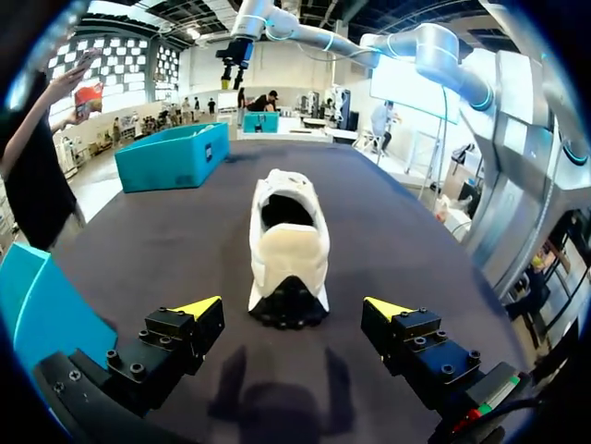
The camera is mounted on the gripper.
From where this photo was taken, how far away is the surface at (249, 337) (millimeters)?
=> 186
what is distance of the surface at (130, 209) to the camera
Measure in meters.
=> 0.373
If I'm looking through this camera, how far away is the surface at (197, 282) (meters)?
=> 0.237
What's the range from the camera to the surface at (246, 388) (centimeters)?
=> 13.7
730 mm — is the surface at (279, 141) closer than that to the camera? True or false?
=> False.
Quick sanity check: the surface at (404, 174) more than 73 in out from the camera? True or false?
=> True.
